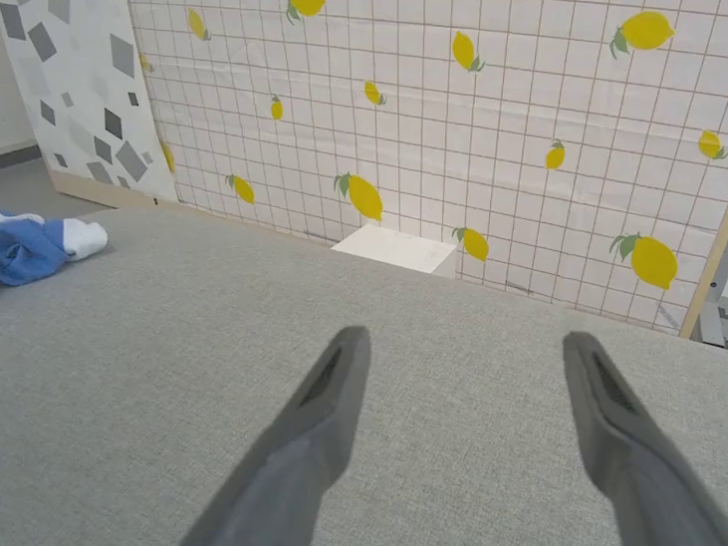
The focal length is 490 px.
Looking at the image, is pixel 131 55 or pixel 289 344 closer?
pixel 289 344

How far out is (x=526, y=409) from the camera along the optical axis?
0.993 ft

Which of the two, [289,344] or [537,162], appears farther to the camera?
[537,162]

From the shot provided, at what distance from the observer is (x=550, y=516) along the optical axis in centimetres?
23.7

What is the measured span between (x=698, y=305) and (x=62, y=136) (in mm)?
1675

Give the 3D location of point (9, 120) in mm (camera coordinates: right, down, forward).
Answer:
(-1235, -536, 1945)

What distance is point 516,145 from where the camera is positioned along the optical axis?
85.3cm

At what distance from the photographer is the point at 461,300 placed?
433 millimetres

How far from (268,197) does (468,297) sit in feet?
2.906

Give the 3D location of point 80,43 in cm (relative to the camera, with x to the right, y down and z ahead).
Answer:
(-67.7, -55.4, 132.2)

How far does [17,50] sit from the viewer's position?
1460 mm

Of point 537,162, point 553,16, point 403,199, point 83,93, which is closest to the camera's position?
point 553,16

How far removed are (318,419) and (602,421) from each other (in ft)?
0.162

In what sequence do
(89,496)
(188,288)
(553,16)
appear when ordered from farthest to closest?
(553,16) → (188,288) → (89,496)

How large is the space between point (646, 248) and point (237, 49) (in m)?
0.903

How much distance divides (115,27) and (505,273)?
104.4 centimetres

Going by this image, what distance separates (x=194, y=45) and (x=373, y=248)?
59.1 centimetres

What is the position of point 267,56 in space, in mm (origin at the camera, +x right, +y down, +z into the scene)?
(-188, -436, 1054)

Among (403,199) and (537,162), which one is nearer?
(537,162)

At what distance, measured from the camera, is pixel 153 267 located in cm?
49.8

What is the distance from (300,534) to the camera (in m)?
0.075

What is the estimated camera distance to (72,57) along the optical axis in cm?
135.8

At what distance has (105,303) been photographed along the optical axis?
0.443 m
